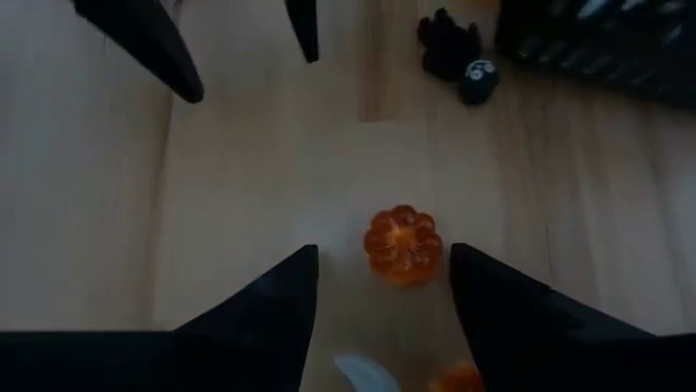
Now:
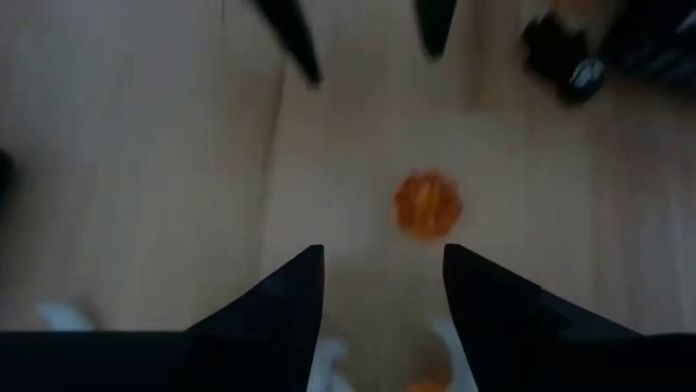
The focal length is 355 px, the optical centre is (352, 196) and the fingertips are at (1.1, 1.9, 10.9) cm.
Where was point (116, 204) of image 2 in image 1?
out of view
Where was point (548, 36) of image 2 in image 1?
[442, 32]
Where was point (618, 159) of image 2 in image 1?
[526, 159]
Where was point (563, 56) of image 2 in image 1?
[458, 52]
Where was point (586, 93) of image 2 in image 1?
[484, 92]
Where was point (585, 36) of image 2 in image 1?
[478, 29]
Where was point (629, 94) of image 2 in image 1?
[531, 82]
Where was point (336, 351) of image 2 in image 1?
out of view
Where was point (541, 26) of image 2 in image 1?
[435, 21]
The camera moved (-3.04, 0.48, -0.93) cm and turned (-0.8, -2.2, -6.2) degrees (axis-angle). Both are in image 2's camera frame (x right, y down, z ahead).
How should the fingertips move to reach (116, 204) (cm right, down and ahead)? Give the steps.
Match in image 1: out of view, so can't triangulate
Depth ≈ 13.4 cm
Right of the camera = (x − centre x) × depth / focal length = (116 − 352) × 13.4 / 355 = -8.9 cm
Down from the camera = (y − centre y) × depth / focal length = (204 − 196) × 13.4 / 355 = 0.3 cm
From the fingertips = (right, down, depth) − fingertips = (-8.9, 0.3, 13.4) − (1.1, 1.9, 10.9) = (-10.0, -1.6, 2.5) cm
Between the fingers? no
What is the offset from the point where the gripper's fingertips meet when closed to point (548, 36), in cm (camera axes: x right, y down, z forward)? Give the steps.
Match in image 1: (442, 32)
Lens distortion: small
Corrected for the turn = (442, 32) rotated by (0.8, 2.2, 6.2) degrees = (475, 36)
Disparity in x = 475 − 548 = -73 px
Pixels from centre = 475 − 352 = 123 px
Depth = (focal length × move right − pixels from centre × move ahead) / disparity = (355 × (-3.04) − 123 × (-0.93)) / (-73) = (-1079.2 − (-114.39)) / (-73) = -964.81 / (-73) = 13.2 cm
Right of the camera = (x − centre x) × depth / focal length = (548 − 352) × 13.2 / 355 = 7.3 cm
Down from the camera = (y − centre y) × depth / focal length = (36 − 196) × 13.2 / 355 = -5.9 cm
From the fingertips = (right, down, depth) − fingertips = (7.3, -5.9, 13.2) − (1.1, 1.9, 10.9) = (6.2, -7.8, 2.3) cm
Between the fingers? no
